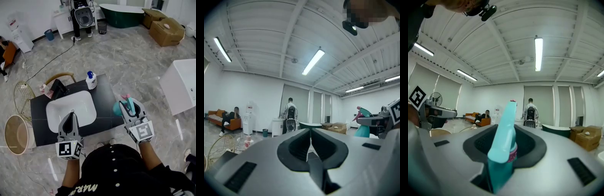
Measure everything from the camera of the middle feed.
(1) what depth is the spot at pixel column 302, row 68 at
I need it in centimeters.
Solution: 221.7
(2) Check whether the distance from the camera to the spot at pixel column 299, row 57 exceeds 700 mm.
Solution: Yes.
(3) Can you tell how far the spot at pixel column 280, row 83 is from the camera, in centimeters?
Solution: 289.8
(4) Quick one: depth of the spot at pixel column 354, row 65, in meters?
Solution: 1.438
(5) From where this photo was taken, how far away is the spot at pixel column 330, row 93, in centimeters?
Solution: 399.8
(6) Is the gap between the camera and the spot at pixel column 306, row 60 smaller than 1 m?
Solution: No.
